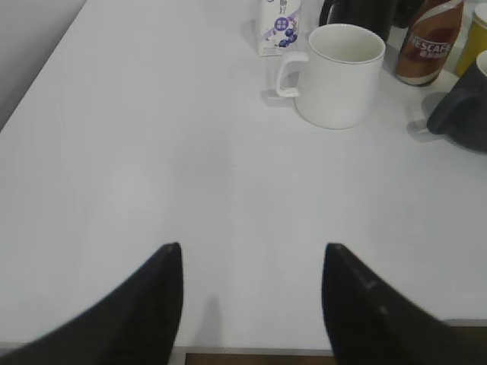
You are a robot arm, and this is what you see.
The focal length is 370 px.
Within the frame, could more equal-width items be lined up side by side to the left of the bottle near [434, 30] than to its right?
yes

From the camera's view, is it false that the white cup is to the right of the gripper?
no

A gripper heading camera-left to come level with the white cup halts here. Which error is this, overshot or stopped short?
overshot

